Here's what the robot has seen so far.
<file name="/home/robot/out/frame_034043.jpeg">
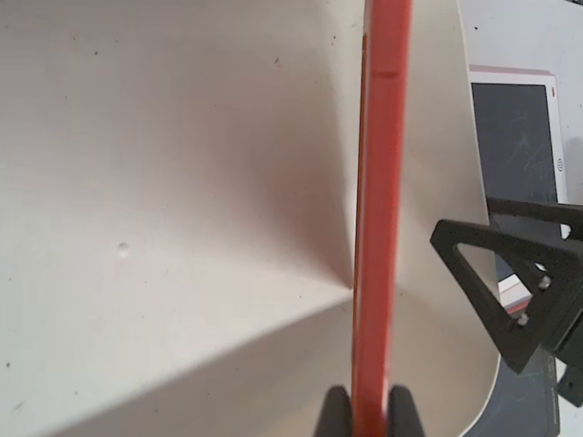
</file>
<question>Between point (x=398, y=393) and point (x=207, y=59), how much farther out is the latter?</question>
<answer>It's 153 millimeters deeper.</answer>
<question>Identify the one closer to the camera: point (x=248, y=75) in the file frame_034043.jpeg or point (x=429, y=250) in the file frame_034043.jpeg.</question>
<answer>That would be point (x=248, y=75) in the file frame_034043.jpeg.</answer>
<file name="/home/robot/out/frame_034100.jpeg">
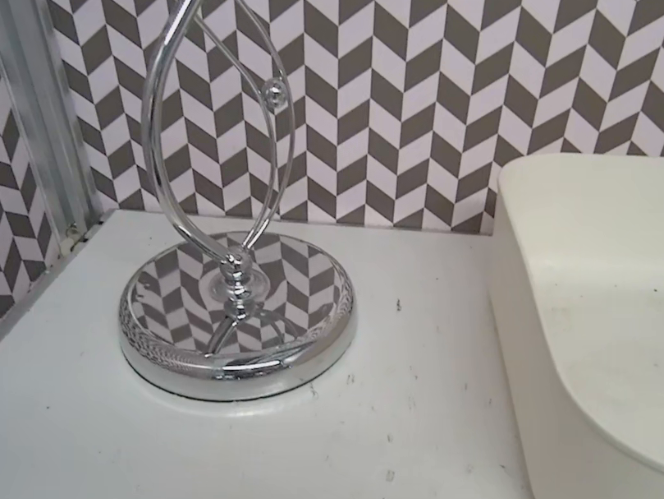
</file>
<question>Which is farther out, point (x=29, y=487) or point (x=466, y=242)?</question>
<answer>Point (x=466, y=242) is farther.</answer>
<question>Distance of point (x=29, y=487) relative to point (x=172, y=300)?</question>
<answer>Somewhere around 139 millimeters.</answer>
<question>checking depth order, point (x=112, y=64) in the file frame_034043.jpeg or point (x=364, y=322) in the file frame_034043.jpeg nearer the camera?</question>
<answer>Looks like point (x=364, y=322) in the file frame_034043.jpeg.</answer>
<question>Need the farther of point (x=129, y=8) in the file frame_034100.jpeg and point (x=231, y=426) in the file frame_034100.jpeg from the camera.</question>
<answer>Probably point (x=129, y=8) in the file frame_034100.jpeg.</answer>
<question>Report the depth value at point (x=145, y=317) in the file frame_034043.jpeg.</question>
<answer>Approximately 224 millimeters.</answer>
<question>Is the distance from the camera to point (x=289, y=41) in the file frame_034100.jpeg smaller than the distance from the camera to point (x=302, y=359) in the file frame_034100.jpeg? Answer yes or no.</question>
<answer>no</answer>
